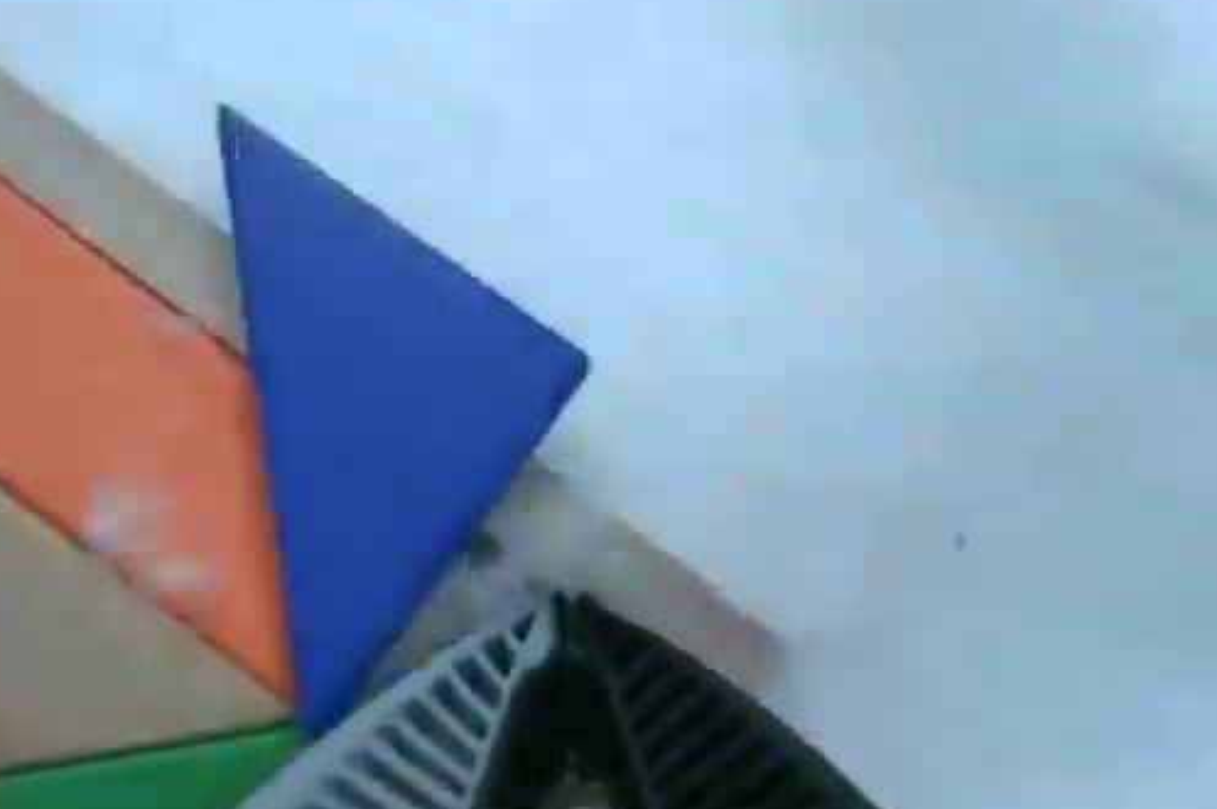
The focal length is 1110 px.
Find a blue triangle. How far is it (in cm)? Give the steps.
Pixel: (413, 386)
Edges: (264, 422), (582, 378)
Size in pixels = sqrt((582 - 264)^2 + (422 - 378)^2) = 321 px
True size ≈ 3.2 cm
Distance = focal length * true size / size in pixels = 1110 * 3.2 / 321 = 11.1 cm
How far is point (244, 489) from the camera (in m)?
0.113
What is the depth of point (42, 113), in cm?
11.5
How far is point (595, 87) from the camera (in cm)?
11.9
